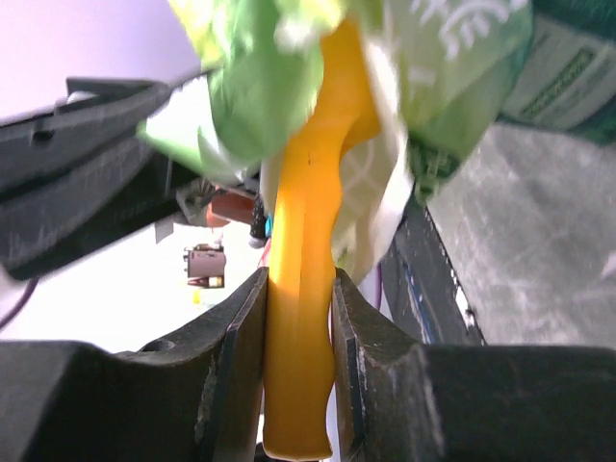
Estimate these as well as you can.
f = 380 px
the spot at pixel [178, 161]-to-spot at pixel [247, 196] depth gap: 69 centimetres
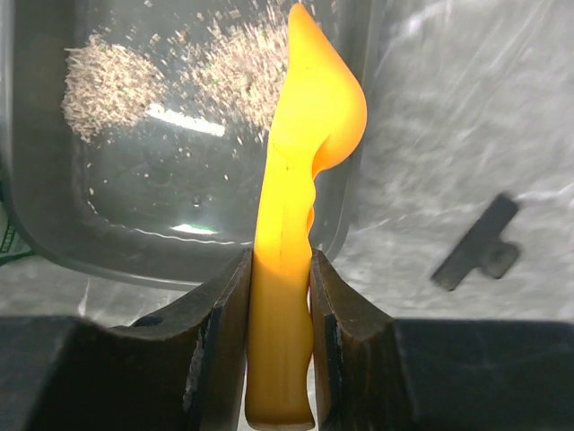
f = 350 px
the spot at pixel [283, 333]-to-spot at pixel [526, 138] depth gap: 19 centimetres
